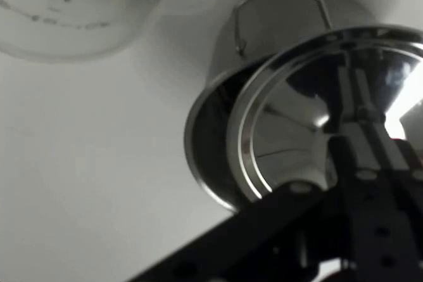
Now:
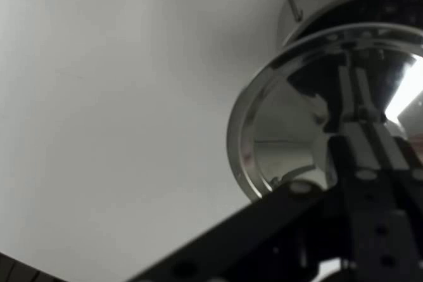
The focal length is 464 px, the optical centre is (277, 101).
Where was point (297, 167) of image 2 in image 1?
hidden
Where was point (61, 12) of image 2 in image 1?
[3, 78]
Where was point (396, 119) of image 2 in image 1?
moved
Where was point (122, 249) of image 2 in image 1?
[79, 270]
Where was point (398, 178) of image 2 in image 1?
on the gripper
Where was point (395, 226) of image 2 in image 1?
on the gripper
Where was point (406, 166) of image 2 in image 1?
on the gripper
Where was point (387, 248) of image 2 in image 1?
on the gripper
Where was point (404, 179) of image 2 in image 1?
on the gripper
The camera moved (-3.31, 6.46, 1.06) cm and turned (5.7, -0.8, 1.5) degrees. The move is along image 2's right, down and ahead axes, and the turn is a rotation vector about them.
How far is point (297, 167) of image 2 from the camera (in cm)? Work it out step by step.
Same point in image 1: hidden, so can't triangulate
Depth: about 19.4 cm
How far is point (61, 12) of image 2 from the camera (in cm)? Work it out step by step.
Same point in image 1: (3, 78)
Lens distortion: small
Corrected for the turn = (3, 78) rotated by (-5.7, 0.8, -1.5) degrees = (12, 131)
Shift in y = 131 - 12 = 119 px
Pixels from centre = 131 - 101 = 30 px
Depth = (focal length * move down - pixels from centre * move ahead) / shift = (464 * 6.46 - 30 * 1.06) / 119 = (2997.44 - 31.8) / 119 = 2965.64 / 119 = 24.9 cm
